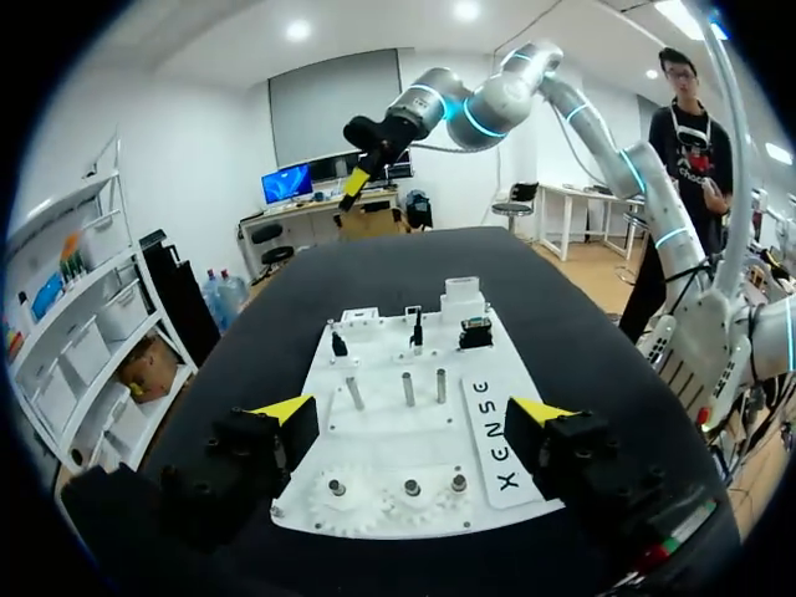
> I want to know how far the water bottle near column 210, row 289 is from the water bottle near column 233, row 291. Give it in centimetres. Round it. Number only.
22
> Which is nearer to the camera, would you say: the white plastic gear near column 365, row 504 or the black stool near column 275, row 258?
white plastic gear
